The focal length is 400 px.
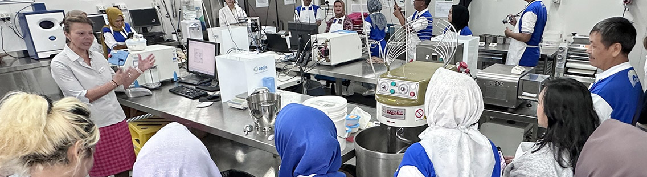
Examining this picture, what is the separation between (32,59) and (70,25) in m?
3.22

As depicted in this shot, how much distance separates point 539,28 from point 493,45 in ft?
3.76

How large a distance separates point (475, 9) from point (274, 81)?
173 inches

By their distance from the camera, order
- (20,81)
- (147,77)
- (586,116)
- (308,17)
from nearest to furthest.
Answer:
1. (586,116)
2. (147,77)
3. (20,81)
4. (308,17)

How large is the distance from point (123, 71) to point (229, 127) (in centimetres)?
84

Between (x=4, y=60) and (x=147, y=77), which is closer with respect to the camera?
(x=147, y=77)

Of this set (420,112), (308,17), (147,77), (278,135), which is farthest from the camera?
(308,17)

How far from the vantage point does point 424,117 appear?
77.3 inches

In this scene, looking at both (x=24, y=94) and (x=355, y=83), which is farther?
(x=355, y=83)

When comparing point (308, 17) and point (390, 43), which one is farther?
point (308, 17)

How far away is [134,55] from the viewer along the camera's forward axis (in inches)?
131

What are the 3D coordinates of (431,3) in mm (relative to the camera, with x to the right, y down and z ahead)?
(1754, -1349, 6242)

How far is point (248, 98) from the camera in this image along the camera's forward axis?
7.81ft

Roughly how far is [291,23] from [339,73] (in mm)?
1041

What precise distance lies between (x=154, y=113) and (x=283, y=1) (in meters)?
5.04

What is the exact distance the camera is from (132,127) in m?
3.37

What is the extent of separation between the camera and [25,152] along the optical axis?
1.15 meters

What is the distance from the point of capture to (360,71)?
3.69 m

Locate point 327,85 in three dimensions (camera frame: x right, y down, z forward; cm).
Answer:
(8, -4, 518)

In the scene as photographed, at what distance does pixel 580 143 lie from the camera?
1224mm

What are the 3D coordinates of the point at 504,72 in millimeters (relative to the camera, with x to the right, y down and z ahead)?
(1309, -113, 2748)

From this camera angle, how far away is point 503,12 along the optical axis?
19.1 ft

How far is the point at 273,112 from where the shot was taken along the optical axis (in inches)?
93.4
